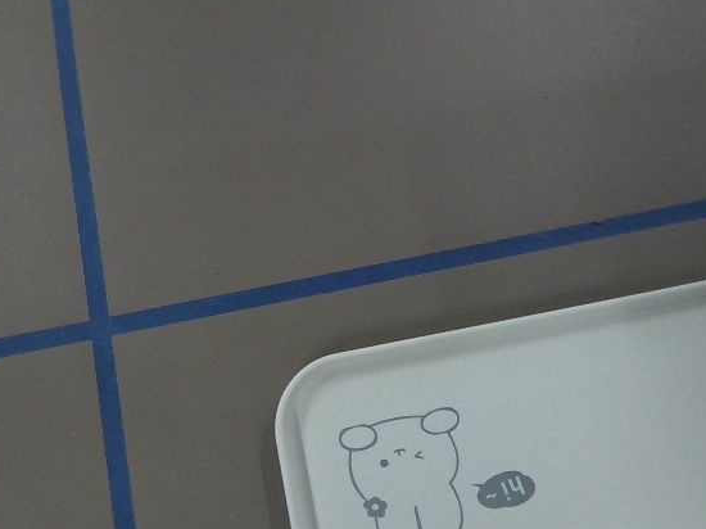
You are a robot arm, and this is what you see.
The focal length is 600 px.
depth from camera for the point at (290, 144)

Roughly 0.327 meters from the viewpoint.

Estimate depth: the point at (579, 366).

Its depth is about 0.304 meters.

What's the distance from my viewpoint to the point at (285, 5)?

Depth: 0.346 meters.

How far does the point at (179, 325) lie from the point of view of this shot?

Close to 0.302 meters.

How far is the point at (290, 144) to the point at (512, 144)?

It's about 0.122 meters.

